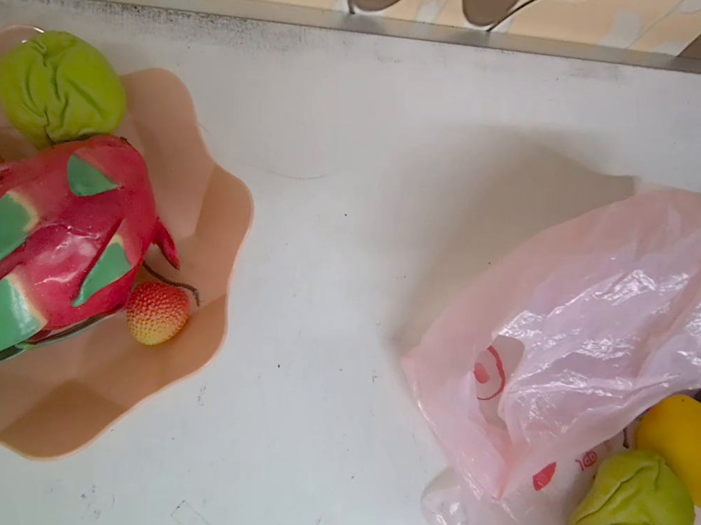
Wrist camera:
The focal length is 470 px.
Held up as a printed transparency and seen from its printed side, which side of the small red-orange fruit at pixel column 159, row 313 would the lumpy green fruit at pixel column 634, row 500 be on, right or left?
Right.
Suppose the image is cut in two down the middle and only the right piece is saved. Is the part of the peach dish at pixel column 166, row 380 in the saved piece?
No.
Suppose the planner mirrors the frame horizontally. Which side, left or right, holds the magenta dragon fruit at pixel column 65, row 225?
Right.
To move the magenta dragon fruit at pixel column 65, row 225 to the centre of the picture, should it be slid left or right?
Right.
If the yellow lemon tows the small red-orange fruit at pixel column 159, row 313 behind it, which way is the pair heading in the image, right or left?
Right.
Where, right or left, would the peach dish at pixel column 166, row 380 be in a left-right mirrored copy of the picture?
Right.
